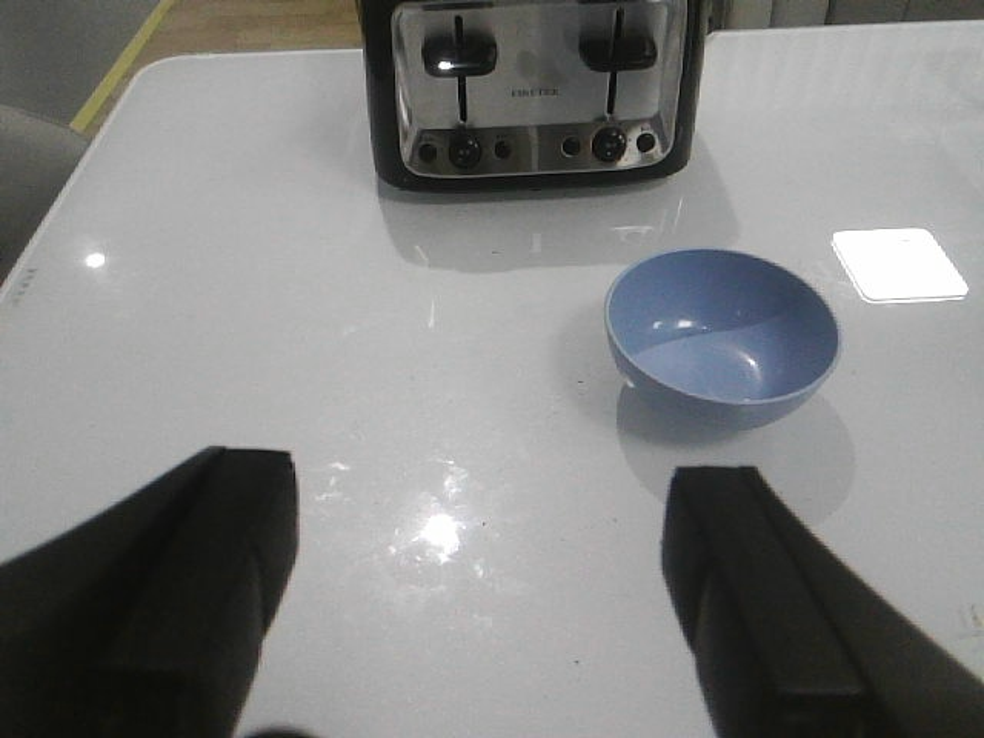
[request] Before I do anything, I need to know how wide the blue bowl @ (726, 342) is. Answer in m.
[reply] 0.131 meters
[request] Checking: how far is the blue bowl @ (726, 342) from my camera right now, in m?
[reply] 0.500 meters
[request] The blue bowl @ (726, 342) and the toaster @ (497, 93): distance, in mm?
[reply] 256 millimeters
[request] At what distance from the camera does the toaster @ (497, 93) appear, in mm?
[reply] 580 millimeters
